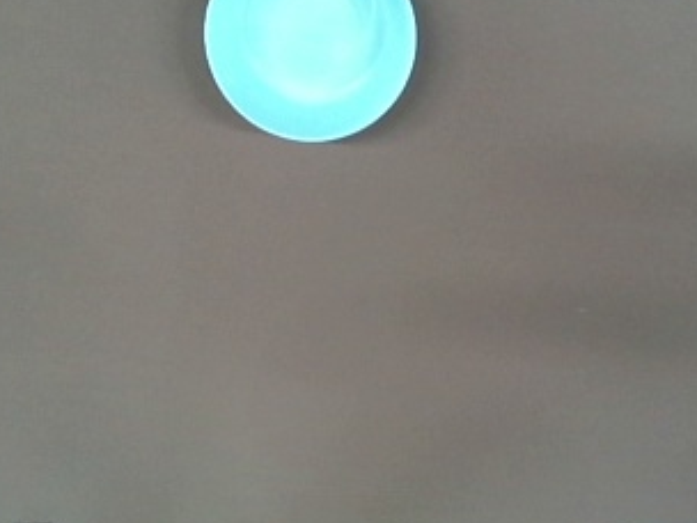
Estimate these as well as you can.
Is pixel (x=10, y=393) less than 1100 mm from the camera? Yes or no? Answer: yes
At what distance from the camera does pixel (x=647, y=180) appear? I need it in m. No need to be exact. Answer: 0.57 m
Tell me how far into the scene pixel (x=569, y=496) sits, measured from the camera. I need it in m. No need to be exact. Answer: 0.67 m
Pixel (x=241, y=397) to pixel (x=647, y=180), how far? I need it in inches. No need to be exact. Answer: 12 in
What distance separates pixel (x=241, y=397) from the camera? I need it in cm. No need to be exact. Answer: 64 cm
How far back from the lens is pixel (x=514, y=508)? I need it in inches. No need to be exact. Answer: 26 in
